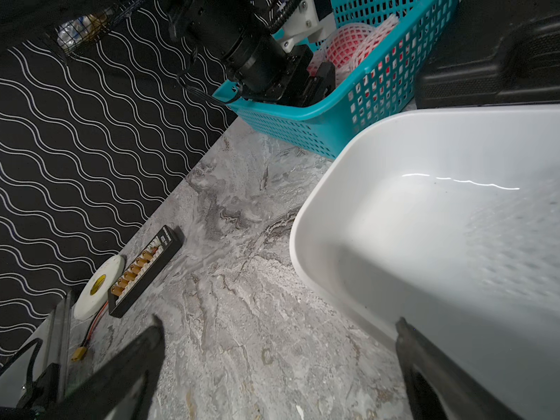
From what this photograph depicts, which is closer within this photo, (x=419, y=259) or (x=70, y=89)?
(x=419, y=259)

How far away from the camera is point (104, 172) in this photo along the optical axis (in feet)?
1.774

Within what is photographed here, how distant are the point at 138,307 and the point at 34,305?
1.163 ft

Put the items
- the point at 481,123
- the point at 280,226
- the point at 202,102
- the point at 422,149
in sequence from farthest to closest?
the point at 202,102 → the point at 280,226 → the point at 422,149 → the point at 481,123

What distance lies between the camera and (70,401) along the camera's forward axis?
0.206 feet

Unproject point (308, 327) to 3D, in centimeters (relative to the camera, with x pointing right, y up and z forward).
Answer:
(2.5, -9.7, 20.9)

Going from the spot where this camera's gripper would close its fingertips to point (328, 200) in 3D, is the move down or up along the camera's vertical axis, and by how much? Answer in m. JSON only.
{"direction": "up", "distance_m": 0.057}

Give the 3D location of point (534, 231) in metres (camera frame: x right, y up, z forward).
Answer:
(0.174, -0.014, 0.159)

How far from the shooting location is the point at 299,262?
171 millimetres

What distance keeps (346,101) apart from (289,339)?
0.209m

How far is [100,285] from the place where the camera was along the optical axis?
0.467 meters

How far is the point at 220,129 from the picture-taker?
2.258ft

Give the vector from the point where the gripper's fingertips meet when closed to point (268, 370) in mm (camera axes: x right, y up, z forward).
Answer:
(-11, -81, 111)

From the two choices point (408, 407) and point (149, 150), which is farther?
point (149, 150)

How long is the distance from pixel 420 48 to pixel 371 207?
0.166m

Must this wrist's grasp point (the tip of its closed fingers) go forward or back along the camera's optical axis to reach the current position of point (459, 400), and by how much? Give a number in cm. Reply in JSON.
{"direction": "back", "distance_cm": 3.4}

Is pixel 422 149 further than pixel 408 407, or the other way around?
pixel 422 149

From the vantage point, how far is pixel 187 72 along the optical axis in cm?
59.9

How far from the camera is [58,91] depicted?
18.25 inches

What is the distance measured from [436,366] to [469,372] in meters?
0.109

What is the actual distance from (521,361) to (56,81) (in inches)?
28.76

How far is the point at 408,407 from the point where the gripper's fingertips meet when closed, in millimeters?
115

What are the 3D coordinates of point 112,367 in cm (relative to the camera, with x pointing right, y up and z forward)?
(-5.1, -4.5, 7.3)

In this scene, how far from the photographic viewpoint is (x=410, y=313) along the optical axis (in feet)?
0.573

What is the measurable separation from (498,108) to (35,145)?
69.9 centimetres

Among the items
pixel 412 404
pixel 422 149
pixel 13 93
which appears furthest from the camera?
pixel 13 93

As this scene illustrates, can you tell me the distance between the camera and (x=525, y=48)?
0.185 m
